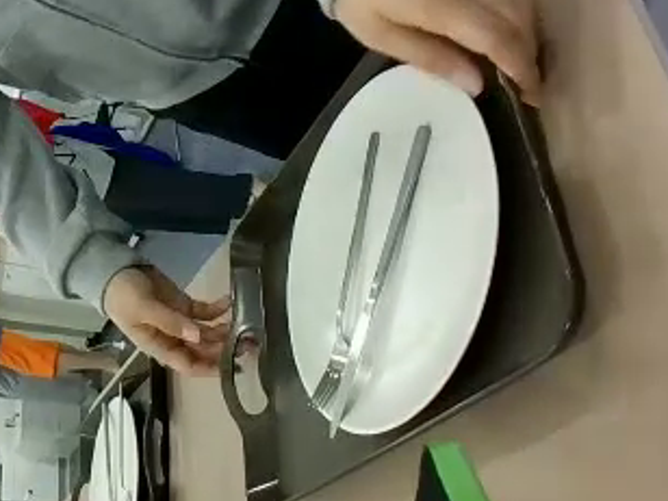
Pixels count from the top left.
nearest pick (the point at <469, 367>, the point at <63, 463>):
The point at <469, 367>
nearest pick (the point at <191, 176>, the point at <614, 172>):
The point at <614, 172>
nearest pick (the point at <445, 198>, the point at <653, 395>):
The point at <653, 395>
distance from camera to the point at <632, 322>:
37 cm
